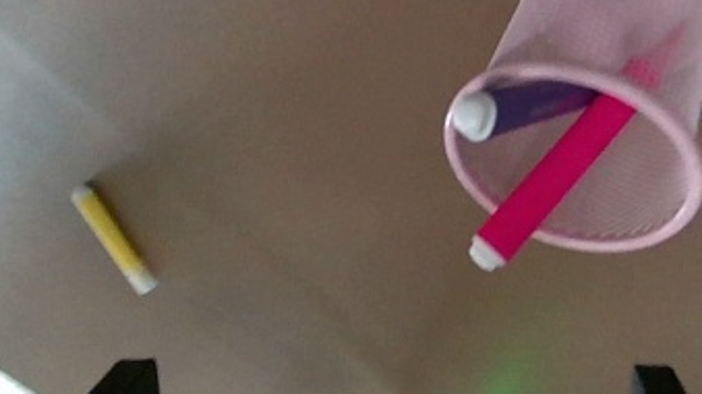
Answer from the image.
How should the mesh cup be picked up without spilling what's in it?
Keep its open end tilted up.
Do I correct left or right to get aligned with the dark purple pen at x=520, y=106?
right
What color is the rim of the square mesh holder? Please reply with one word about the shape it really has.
Round
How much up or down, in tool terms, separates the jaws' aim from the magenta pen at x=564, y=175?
up 0.9 inches
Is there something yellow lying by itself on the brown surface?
Yes, a yellow stick with pale ends is lying there on its own.
